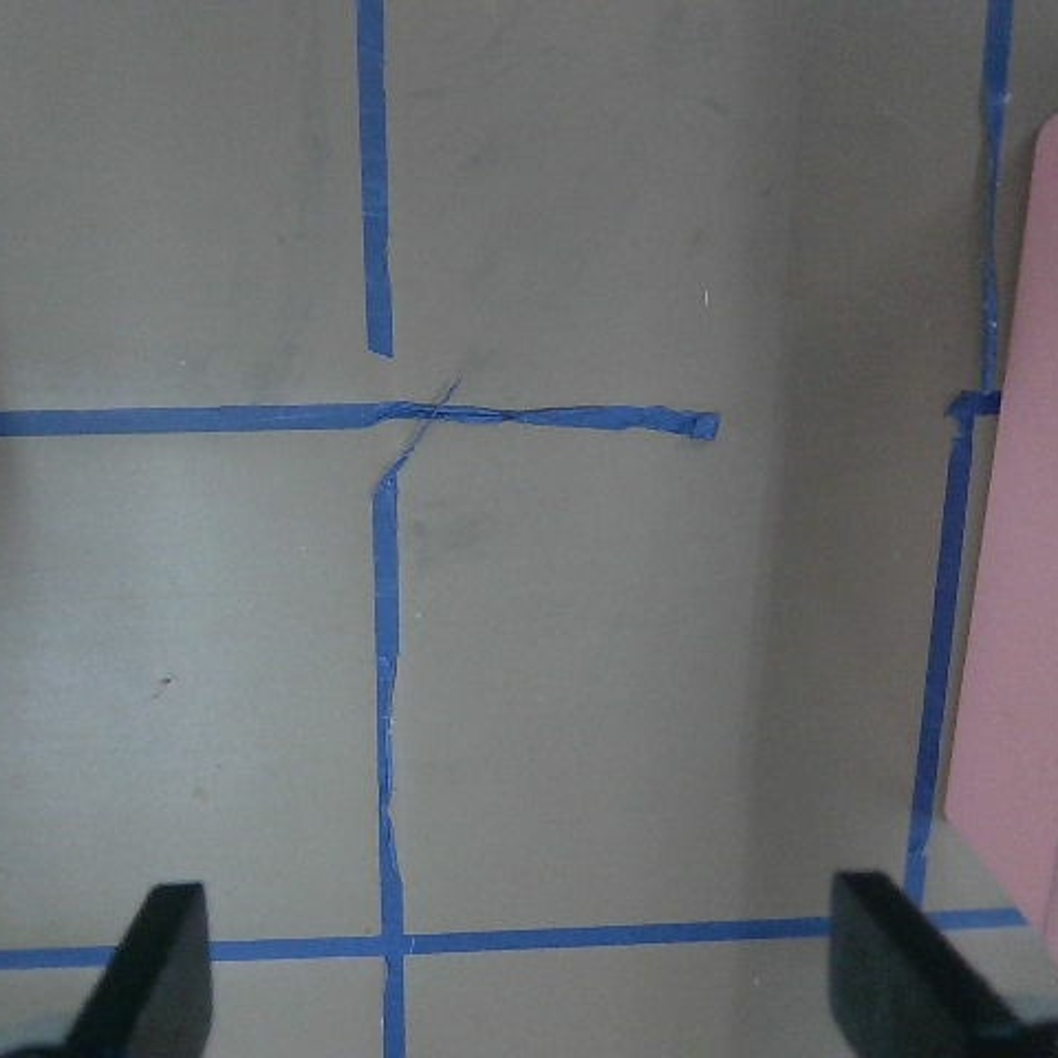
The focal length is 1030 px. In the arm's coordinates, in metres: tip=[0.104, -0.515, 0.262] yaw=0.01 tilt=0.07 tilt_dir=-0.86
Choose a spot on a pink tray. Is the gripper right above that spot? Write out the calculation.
Pink tray: pixel (1041, 794)
Where the gripper would land: (438, 564)
Offset right in the image ≈ 0.220 m
Offset up in the image ≈ -0.080 m
Image right, in the arm's axes = (cos(yaw), sin(yaw)) = (cos(0.01), sin(0.01)) = (1.000, 0.010)
Image up, in the arm's axes = (-sin(yaw), cos(yaw)) = (-0.010, 1.000)
Move = offset right × image right + offset up × image up = 0.220 × (1.000, 0.010) + (-0.080) × (-0.010, 1.000) = (0.221, -0.078) m
New position = tip + move = (0.104, -0.515) + (0.221, -0.078) = (0.325, -0.593) m
Distance to move = √(0.221² + (-0.078)²) = 0.234 m
Lined up (within 0.02 m)? 0.234 ≥ 0.02, so no
